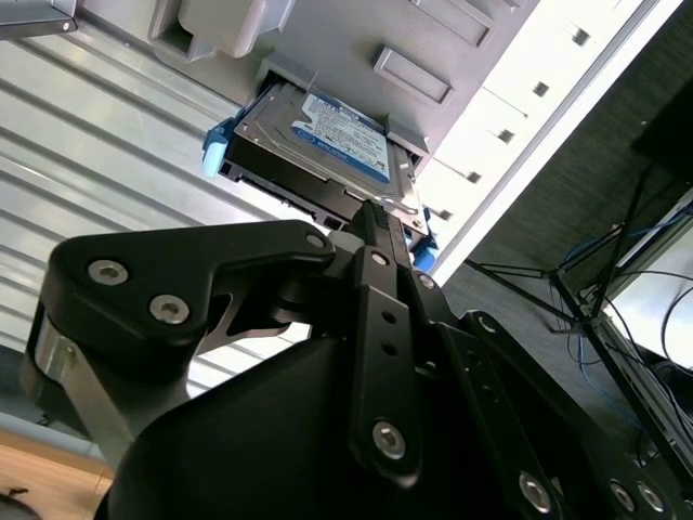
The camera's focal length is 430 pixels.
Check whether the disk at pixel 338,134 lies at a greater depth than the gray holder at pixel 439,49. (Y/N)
N.
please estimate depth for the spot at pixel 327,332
Approximately 108 mm.
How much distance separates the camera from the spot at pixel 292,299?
Approximately 110 mm.
